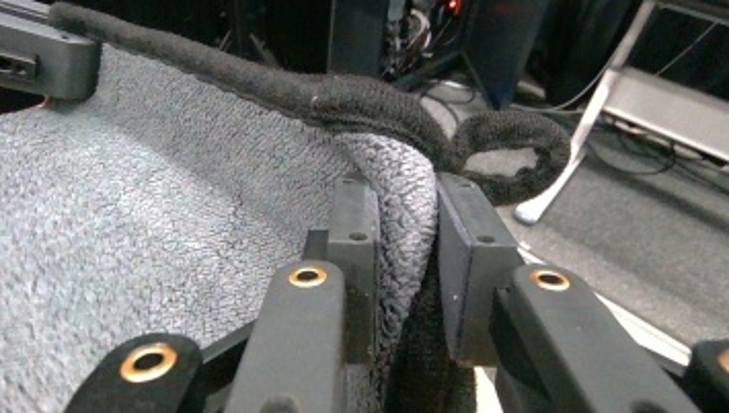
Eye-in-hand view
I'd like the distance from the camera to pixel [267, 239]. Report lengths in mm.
118 millimetres
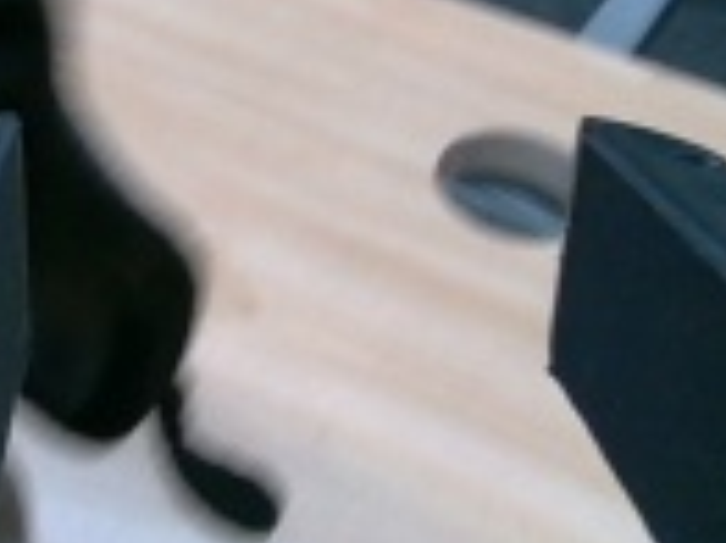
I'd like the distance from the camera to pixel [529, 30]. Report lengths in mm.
436 millimetres
